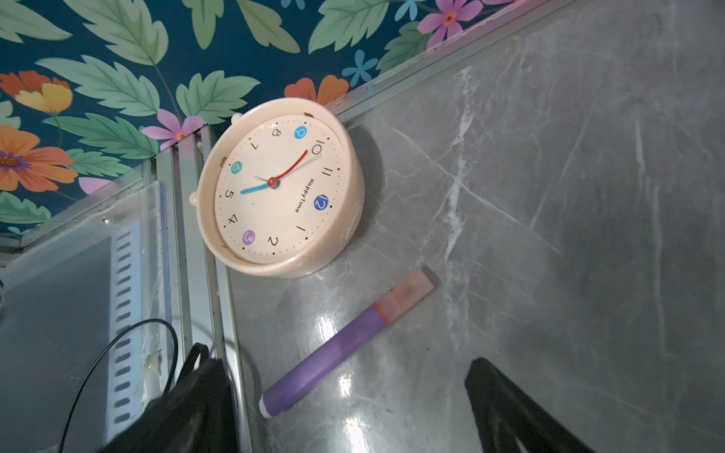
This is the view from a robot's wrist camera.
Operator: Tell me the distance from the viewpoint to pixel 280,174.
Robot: ~0.184 m
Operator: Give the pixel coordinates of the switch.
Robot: No switch visible
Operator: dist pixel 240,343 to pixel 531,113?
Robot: ~0.261 m
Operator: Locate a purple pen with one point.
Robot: 344,344
